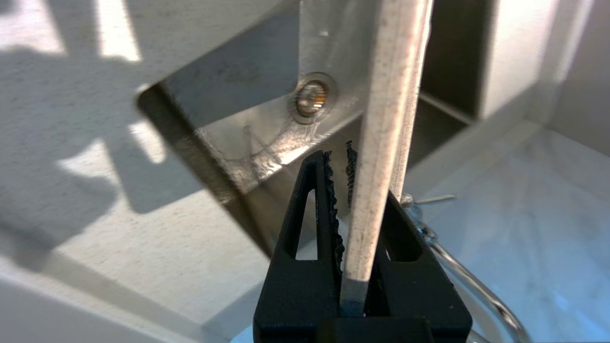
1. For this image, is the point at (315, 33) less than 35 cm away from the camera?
No
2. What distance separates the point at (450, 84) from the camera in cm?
Roughly 67.0 cm
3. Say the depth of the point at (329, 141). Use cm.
Roughly 74.9 cm
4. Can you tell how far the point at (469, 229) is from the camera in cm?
Roughly 63.7 cm
